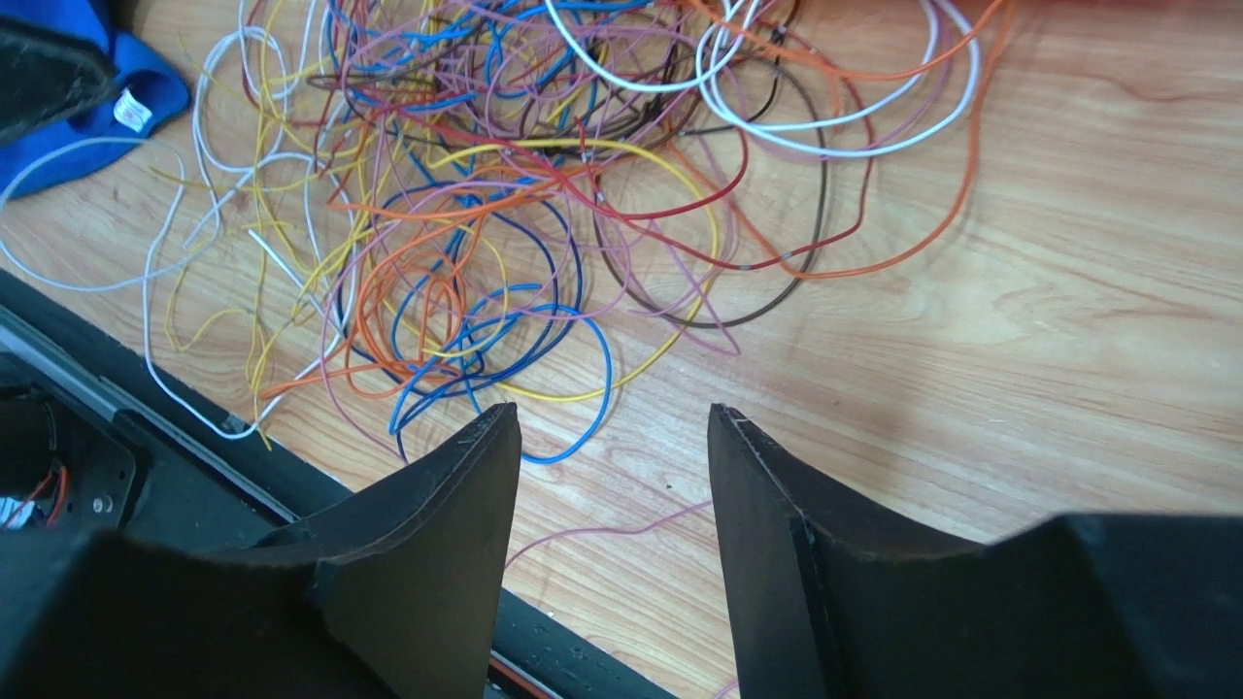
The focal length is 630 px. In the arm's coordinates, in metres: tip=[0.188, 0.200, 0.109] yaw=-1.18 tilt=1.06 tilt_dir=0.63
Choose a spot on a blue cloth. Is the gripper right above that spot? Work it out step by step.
Blue cloth: at (161, 85)
Going straight down, the gripper lands at: (719, 422)
Error right in the picture ≈ -0.350 m
Error up in the picture ≈ 0.217 m
Picture right, in the arm's axes = (cos(yaw), sin(yaw)) = (cos(-1.18), sin(-1.18)) = (0.381, -0.925)
Picture up, in the arm's axes = (-sin(yaw), cos(yaw)) = (0.925, 0.381)
Move = error right × picture right + error up × picture up = -0.350 × (0.381, -0.925) + 0.217 × (0.925, 0.381) = (0.067, 0.406) m
Target = tip + move = (0.188, 0.200) + (0.067, 0.406) = (0.255, 0.606) m
Length of the move = √(0.067² + 0.406²) = 0.411 m
Lined up (within 0.02 m)? 0.411 ≥ 0.02, so no
